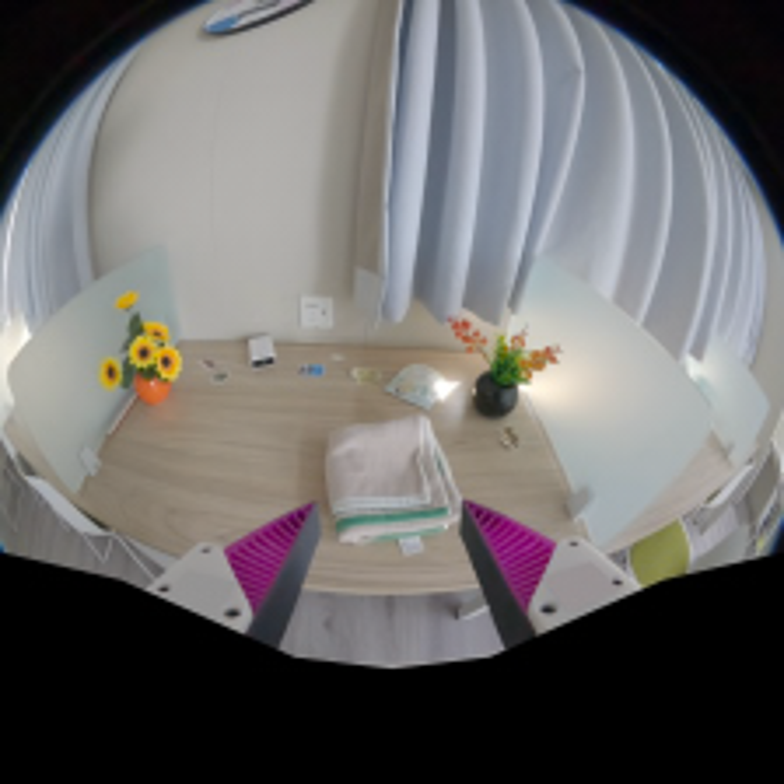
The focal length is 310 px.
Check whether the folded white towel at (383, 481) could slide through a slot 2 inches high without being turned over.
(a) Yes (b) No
b
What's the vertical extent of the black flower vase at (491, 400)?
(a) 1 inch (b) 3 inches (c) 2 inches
b
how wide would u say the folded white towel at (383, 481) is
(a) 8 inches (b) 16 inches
a
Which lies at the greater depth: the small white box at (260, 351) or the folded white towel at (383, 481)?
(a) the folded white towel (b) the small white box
b
